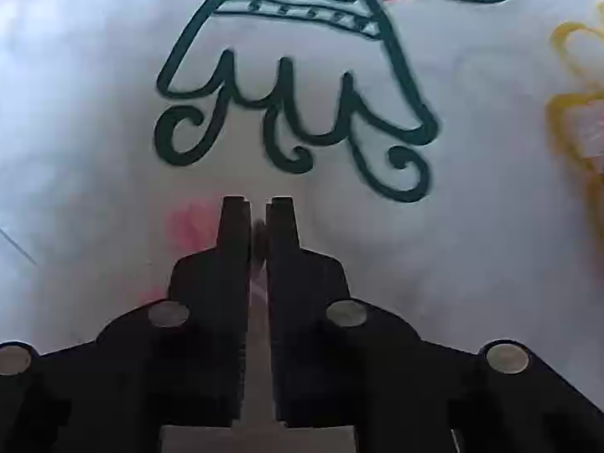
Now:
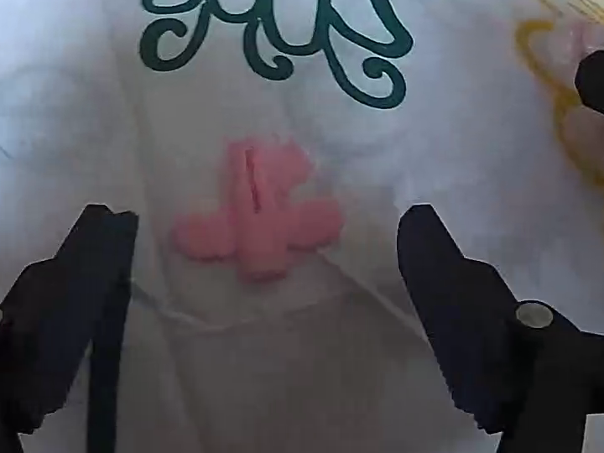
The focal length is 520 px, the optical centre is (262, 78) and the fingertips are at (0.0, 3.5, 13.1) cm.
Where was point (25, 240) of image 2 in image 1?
[38, 336]
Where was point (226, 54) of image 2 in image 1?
[244, 145]
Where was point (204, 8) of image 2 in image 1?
[222, 93]
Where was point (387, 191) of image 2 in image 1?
[411, 294]
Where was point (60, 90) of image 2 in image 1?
[72, 181]
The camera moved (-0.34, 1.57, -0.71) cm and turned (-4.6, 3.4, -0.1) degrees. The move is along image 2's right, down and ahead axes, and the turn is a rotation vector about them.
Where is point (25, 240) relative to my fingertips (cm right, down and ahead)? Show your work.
Match in image 1: (38, 336)
Lens distortion: too large to triangulate
Estimated depth ≈ 12.4 cm
Right of the camera ≈ -6.3 cm
Down from the camera ≈ 4.3 cm
From the fingertips = (right, down, depth) − fingertips = (-6.3, 4.3, 12.4) − (0.0, 3.5, 13.1) = (-6.3, 0.8, -0.7) cm
Between the fingers? no
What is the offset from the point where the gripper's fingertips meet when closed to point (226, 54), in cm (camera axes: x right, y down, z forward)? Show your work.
Match in image 1: (244, 145)
Lens distortion: small
Without the rotation = (244, 145) rotated by (4.6, -3.4, 0.1) degrees = (213, 103)
Disparity in y = 103 − 54 = 49 px
Pixels from centre = 103 − 78 = 25 px
Depth = (focal length × move down − pixels from centre × move ahead) / disparity = (520 × 1.57 − 25 × (-0.71)) / 49 = (816.4 − (-17.75)) / 49 = 834.15 / 49 = 17.0 cm
Right of the camera = (x − centre x) × depth / focal length = (226 − 262) × 17.0 / 520 = -1.2 cm
Down from the camera = (y − centre y) × depth / focal length = (54 − 78) × 17.0 / 520 = -0.8 cm
From the fingertips = (right, down, depth) − fingertips = (-1.2, -0.8, 17.0) − (0.0, 3.5, 13.1) = (-1.2, -4.3, 3.9) cm
Between the fingers? no
